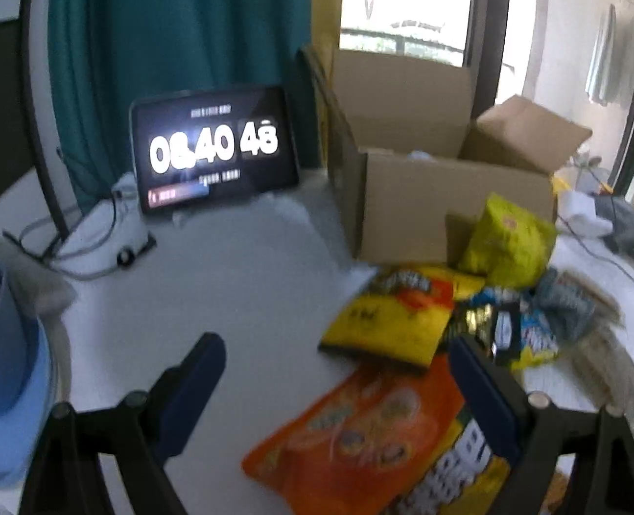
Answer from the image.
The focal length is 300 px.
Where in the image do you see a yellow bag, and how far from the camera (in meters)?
(508, 234), 0.232m
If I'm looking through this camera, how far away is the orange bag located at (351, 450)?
0.142m
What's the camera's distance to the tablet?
0.400m
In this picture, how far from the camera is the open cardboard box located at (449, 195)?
0.280m
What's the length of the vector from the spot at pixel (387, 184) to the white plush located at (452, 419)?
White plush not found
